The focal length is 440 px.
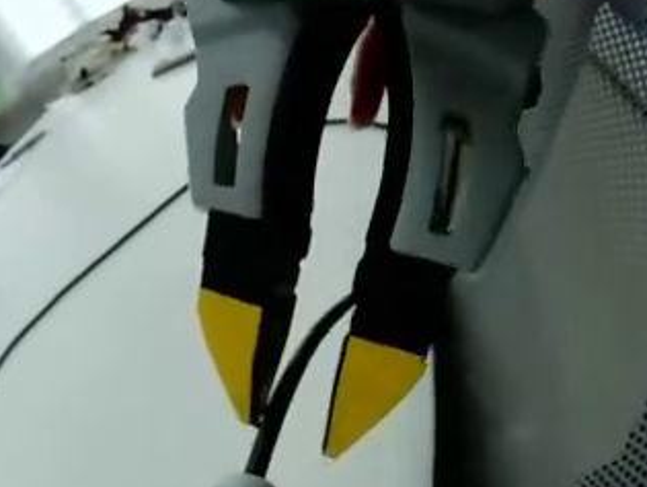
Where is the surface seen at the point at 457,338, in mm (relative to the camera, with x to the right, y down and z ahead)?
(84, 54, 256)

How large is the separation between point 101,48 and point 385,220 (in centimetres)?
156.1

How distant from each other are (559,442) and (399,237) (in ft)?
0.523

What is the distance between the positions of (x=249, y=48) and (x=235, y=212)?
4.2cm

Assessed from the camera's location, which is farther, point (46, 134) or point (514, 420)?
point (46, 134)

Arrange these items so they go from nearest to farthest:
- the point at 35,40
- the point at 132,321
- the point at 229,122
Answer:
the point at 229,122
the point at 132,321
the point at 35,40

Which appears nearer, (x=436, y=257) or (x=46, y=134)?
(x=436, y=257)

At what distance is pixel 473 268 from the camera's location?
0.095m

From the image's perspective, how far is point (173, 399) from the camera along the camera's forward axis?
278mm

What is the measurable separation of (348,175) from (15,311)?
422 millimetres

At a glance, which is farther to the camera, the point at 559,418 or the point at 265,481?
the point at 559,418

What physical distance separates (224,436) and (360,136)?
0.329m

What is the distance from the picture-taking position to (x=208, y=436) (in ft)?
0.820

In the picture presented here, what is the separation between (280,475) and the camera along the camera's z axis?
0.221 m

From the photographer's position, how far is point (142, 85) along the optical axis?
0.961 m

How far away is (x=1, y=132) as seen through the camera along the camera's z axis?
2.153 meters

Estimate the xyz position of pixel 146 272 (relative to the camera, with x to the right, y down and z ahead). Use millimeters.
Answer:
(-170, 25, 396)

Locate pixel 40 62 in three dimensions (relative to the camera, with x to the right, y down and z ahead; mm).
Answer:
(-1564, -1182, 2034)

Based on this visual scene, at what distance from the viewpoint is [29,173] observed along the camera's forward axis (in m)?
0.832

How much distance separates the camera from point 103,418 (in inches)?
11.03

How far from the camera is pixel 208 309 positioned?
0.385ft

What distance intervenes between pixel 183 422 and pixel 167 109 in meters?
0.626

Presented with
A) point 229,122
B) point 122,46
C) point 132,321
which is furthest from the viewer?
point 122,46
